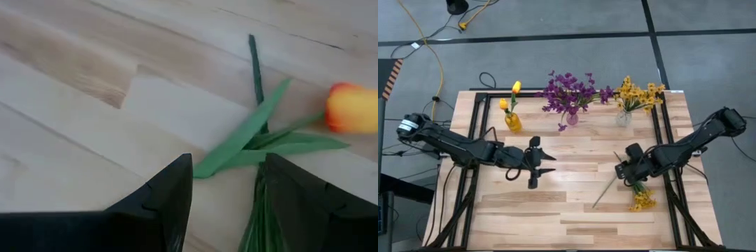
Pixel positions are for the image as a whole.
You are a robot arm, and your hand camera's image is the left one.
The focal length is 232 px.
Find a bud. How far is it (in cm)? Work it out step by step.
Pixel: (364, 108)
Opposite edges: (364, 133), (371, 89)
Size in pixels = sqrt((371 - 364)^2 + (133 - 89)^2) = 45 px
Actual size ≈ 2.8 cm
Depth = focal length * actual size / size in pixels = 232 * 2.8 / 45 = 14.4 cm
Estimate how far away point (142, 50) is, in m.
0.200
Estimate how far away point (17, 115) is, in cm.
22.9
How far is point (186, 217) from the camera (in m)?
0.092
